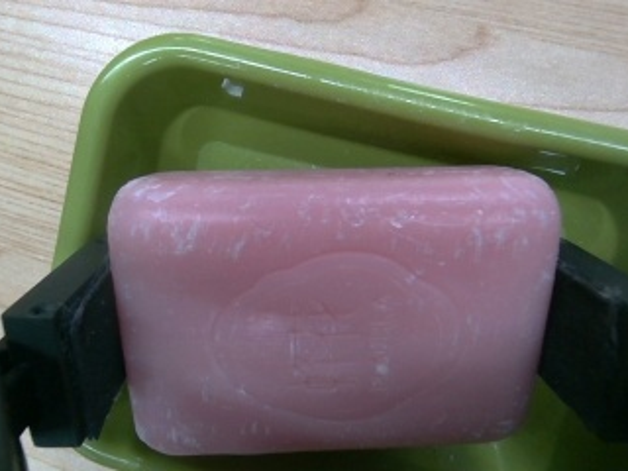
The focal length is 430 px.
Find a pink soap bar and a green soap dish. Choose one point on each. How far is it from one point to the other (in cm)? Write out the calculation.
Pink soap bar: pixel (332, 293), depth ≈ 6.8 cm
Green soap dish: pixel (203, 103), depth ≈ 9.9 cm
Offset in the image plane ≈ 4.9 cm
Depth offset = 9.9 − 6.8 = 3.1 cm
Distance = √(offset in the image plane² + depth offset²) = √(4.9² + 3.1²) = 5.8 cm
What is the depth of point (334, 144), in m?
0.102
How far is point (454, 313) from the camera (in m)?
0.070
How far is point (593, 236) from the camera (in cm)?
9.8
